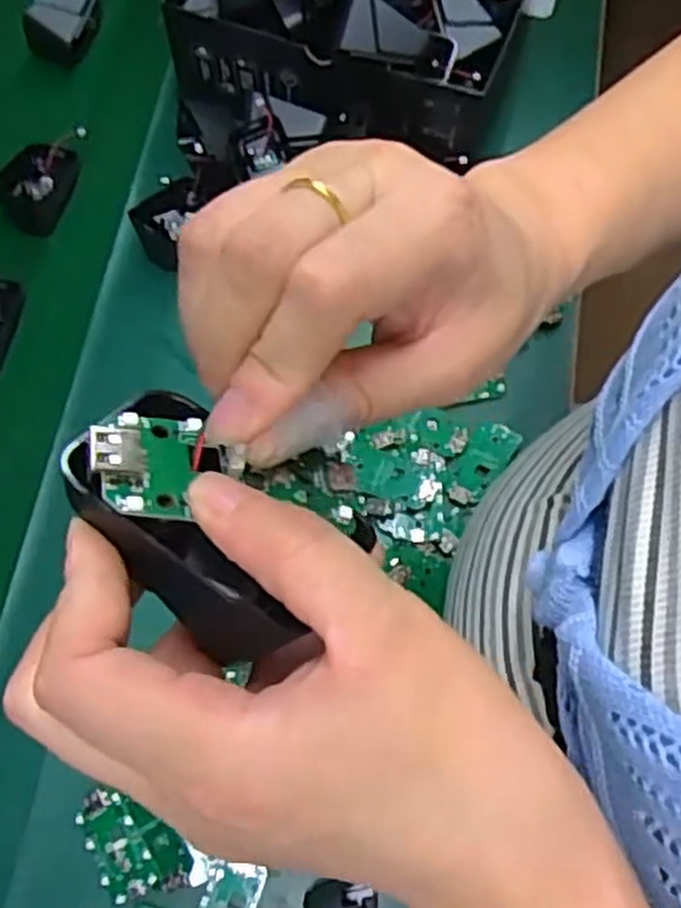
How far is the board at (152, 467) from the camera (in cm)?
19.1
